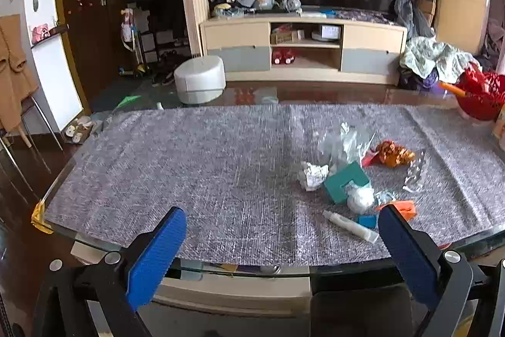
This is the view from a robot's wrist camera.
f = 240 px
If the camera pans left, will the orange-red wrapper drift toward the middle of the frame?
=> no
If detections are sorted by top-left-origin y in ascending order, which comes first, the white tube or the orange-red wrapper?
=> the orange-red wrapper
